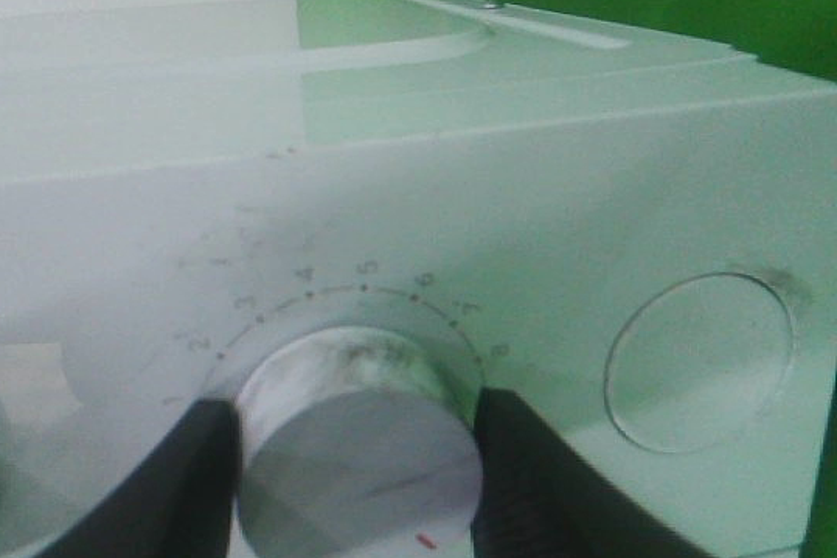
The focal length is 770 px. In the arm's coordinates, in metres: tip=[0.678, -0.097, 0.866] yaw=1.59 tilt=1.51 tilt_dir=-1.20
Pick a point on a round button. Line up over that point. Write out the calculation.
Round button: at (698, 359)
Where the gripper would land: (341, 454)
Offset right in the picture: about -0.015 m, after correcting for the viewing angle (in raw pixels, the point is right of the landing spot)
Offset up in the picture: about 0.002 m
Picture right, in the arm's axes = (cos(yaw), sin(yaw)) = (cos(1.59), sin(1.59)) = (-0.019, 1.000)
Picture up, in the arm's axes = (-sin(yaw), cos(yaw)) = (-1.000, -0.019)
Move = offset right * picture right + offset up * picture up = -0.015 * (-0.019, 1.000) + 0.002 * (-1.000, -0.019) = (-0.002, -0.015) m
New position = tip + move = (0.678, -0.097) + (-0.002, -0.015) = (0.676, -0.112) m
Length of the move = sqrt((-0.002)^2 + (-0.015)^2) = 0.015 m
Already lined up (within 0.02 m)? 0.015 < 0.02, so yes
